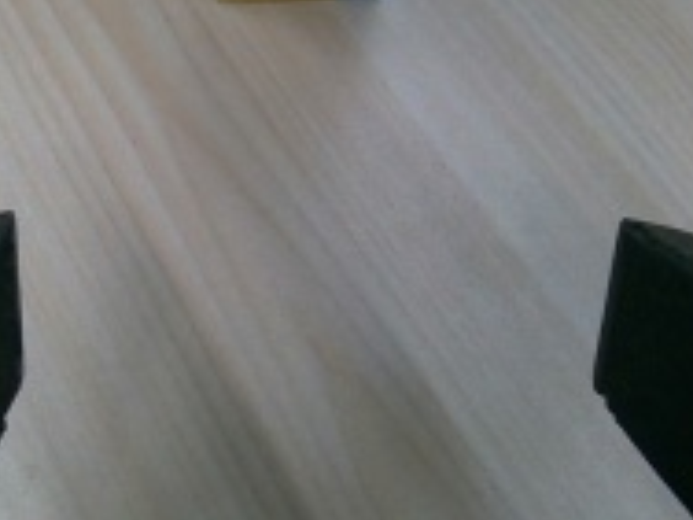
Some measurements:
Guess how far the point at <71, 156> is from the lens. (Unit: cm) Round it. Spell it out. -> fourteen centimetres
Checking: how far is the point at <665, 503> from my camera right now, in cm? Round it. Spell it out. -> fourteen centimetres
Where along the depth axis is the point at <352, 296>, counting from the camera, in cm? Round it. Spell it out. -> fourteen centimetres
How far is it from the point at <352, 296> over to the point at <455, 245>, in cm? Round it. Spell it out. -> two centimetres
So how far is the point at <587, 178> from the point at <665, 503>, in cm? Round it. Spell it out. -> six centimetres
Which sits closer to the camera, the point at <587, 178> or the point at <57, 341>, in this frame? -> the point at <57, 341>
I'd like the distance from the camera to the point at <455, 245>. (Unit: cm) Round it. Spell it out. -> fifteen centimetres
